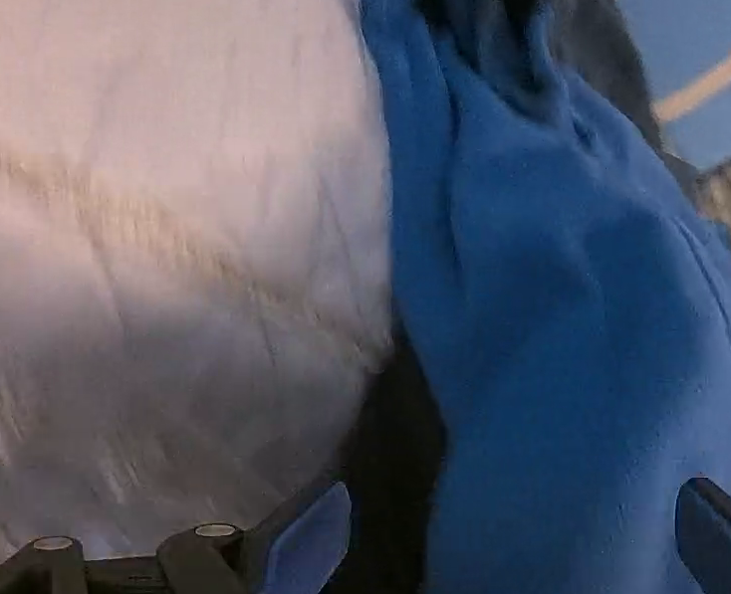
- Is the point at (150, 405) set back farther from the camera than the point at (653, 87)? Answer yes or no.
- No
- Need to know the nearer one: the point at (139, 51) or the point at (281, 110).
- The point at (139, 51), I think.
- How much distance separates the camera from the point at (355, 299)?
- 255 mm, roughly.
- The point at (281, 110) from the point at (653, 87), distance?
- It comes to 687 mm.
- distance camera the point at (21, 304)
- Roughly 159 mm from the viewpoint.
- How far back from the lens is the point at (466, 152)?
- 260 mm from the camera.
